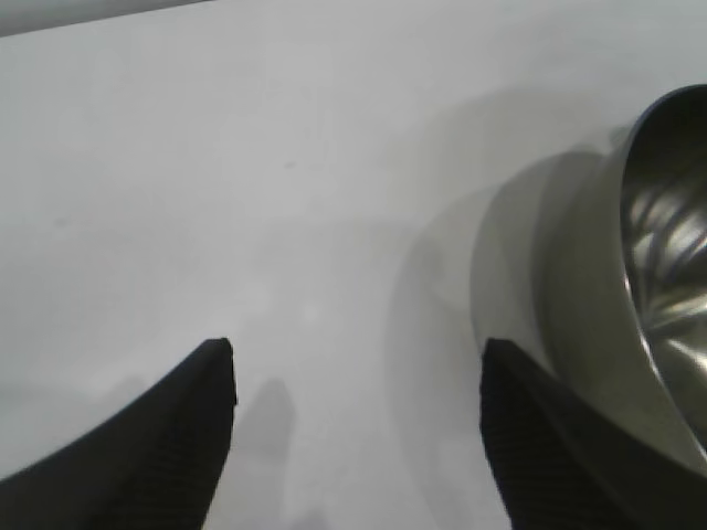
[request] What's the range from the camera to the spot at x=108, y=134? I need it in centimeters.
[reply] 26.7
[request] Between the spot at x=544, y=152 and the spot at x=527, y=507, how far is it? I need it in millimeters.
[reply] 315
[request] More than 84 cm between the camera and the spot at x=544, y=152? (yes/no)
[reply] No
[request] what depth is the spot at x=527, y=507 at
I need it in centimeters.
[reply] 9.8
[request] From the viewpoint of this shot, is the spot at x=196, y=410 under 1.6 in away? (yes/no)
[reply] No
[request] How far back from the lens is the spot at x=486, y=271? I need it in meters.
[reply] 0.323
